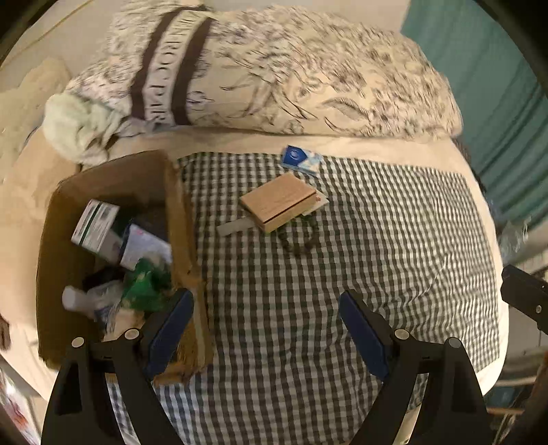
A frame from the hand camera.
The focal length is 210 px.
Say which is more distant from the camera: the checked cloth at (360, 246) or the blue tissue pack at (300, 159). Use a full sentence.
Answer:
When the checked cloth at (360, 246) and the blue tissue pack at (300, 159) are compared by camera distance, the farther is the blue tissue pack.
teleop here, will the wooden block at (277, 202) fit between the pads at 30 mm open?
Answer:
no
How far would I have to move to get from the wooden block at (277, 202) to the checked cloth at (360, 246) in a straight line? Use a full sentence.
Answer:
From the wooden block at (277, 202) to the checked cloth at (360, 246) it is 156 mm.
